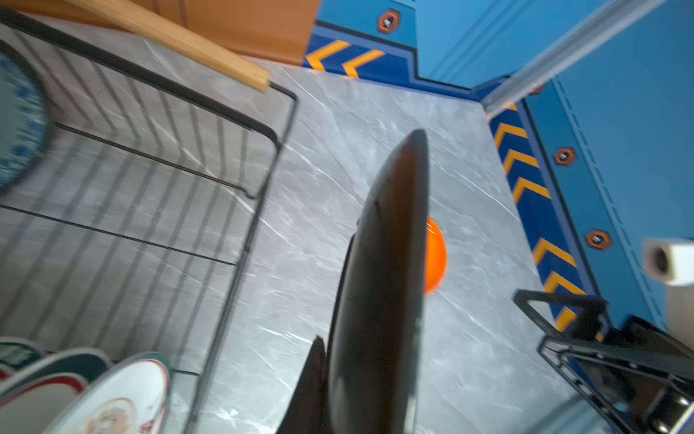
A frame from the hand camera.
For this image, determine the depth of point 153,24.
About 7.2 in from the camera.
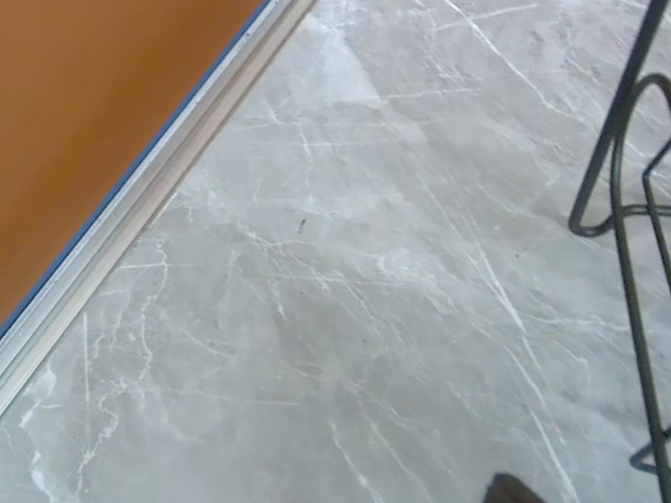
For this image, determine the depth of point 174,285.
About 10.6 in from the camera.
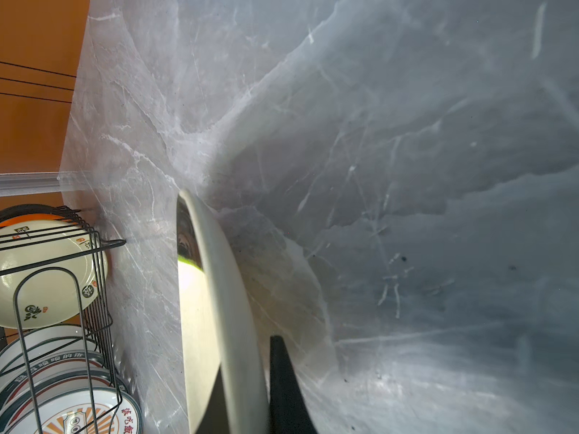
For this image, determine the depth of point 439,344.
About 3.7 in from the camera.
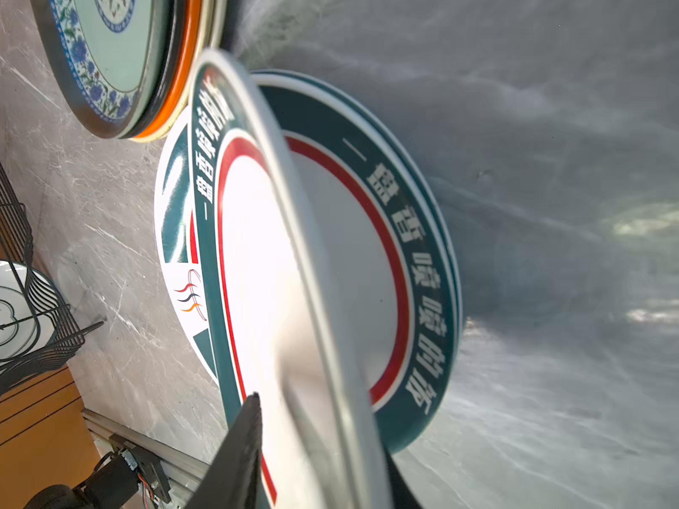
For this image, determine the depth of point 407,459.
About 6.2 in from the camera.
